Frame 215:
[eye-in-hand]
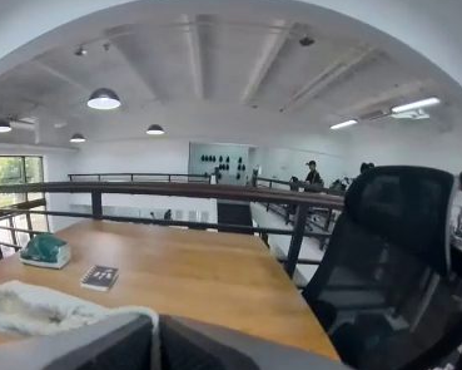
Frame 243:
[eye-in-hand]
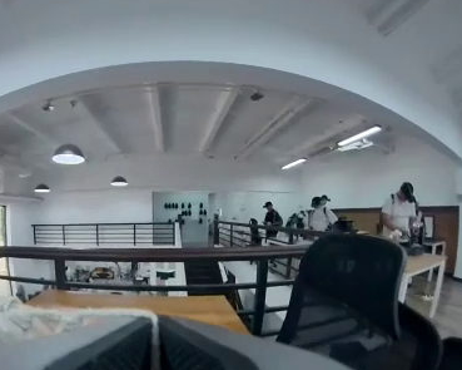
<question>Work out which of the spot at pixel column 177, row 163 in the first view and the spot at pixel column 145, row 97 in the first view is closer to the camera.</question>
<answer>spot at pixel column 145, row 97 in the first view</answer>
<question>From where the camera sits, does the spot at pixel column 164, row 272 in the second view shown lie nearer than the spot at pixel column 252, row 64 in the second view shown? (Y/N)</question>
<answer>N</answer>
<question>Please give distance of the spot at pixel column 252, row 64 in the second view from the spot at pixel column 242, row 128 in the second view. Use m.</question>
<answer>4.23</answer>
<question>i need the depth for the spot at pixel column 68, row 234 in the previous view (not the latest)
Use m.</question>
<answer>0.61</answer>
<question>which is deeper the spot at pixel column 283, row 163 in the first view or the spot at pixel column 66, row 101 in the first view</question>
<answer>spot at pixel column 283, row 163 in the first view</answer>
